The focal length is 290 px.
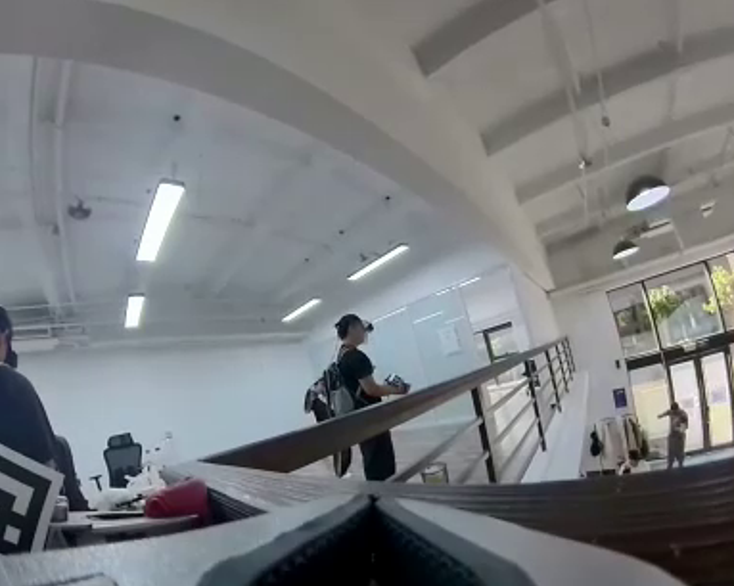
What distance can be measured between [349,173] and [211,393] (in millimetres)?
4528

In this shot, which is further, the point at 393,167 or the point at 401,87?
the point at 401,87

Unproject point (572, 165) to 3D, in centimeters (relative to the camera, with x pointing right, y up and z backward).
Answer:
(317.1, 214.9, -398.2)

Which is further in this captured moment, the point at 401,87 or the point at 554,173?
the point at 554,173

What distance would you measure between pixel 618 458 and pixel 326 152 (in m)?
7.983

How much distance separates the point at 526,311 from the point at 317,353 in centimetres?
444.6

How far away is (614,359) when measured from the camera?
5.108 metres

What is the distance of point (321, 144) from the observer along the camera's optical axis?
10.316 ft

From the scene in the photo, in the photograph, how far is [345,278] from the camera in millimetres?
6264

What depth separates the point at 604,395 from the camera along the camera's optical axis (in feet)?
16.716

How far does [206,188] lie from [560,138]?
455.0cm

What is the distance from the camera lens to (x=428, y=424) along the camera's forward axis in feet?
15.120

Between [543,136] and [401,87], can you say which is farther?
[543,136]

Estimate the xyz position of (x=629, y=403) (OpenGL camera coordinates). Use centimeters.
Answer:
(582.0, -213.0, -470.1)

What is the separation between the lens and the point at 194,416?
178.09 inches

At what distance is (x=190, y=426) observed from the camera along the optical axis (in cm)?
440.7

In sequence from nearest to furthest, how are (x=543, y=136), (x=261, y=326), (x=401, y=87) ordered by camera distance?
(x=401, y=87) → (x=543, y=136) → (x=261, y=326)

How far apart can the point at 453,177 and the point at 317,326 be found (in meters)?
5.221

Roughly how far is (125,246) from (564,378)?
6.803 metres

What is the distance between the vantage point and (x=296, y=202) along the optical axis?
12.868ft

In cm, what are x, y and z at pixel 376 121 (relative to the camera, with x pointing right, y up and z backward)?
(4.0, 77.3, -125.6)

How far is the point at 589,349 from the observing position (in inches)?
215.31

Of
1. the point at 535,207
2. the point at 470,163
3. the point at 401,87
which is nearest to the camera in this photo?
the point at 401,87
